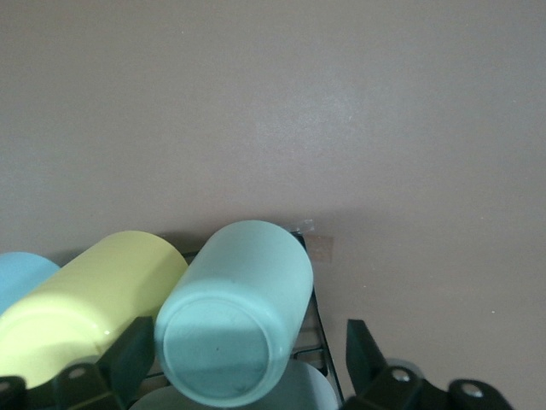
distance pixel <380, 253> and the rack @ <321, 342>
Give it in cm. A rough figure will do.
approx 10 cm
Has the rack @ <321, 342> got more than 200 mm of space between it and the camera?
Yes
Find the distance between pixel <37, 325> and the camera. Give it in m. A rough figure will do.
About 0.13 m.
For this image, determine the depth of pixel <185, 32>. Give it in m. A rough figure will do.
The camera is 0.28 m from pixel <185, 32>.
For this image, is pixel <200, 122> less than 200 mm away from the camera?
No
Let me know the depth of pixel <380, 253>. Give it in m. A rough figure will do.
That's 0.29 m.
